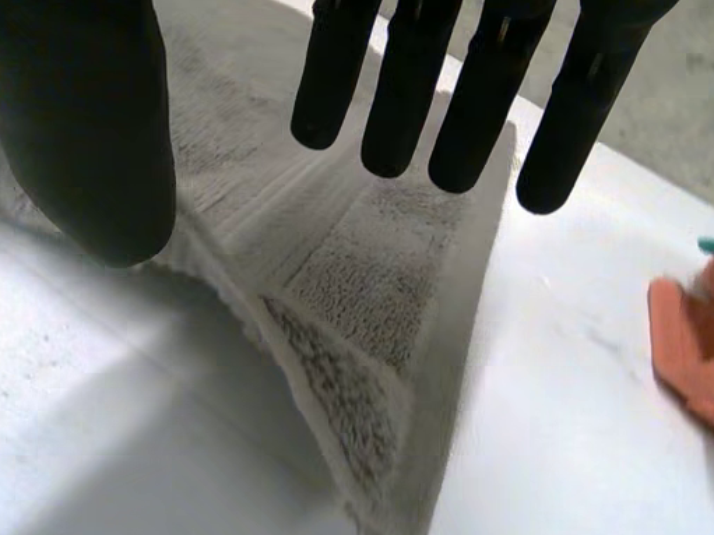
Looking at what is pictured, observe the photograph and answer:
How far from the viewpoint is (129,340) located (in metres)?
0.153

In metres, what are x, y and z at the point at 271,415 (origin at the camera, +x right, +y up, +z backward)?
(-0.024, -0.042, -0.157)

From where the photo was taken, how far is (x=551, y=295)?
27.1 cm

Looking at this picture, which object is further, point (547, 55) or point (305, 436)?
point (547, 55)

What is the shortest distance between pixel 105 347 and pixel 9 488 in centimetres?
4.0

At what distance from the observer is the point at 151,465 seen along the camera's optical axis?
0.445 feet

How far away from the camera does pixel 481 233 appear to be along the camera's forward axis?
0.283m

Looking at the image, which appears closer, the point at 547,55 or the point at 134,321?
the point at 134,321

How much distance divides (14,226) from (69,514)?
85mm

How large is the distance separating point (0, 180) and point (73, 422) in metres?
0.079

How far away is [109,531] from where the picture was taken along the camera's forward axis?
0.407 ft

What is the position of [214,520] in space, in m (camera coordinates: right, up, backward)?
(-0.035, -0.061, -0.134)

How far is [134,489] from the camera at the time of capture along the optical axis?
131 mm

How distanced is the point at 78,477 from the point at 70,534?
0.040ft

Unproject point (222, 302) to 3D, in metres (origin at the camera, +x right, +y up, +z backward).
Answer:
(-0.042, -0.011, -0.172)

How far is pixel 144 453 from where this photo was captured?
137 millimetres

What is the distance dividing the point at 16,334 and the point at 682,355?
0.908 feet

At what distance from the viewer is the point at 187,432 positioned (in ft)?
0.473

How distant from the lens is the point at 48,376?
138 millimetres

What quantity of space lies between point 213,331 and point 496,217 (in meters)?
0.188
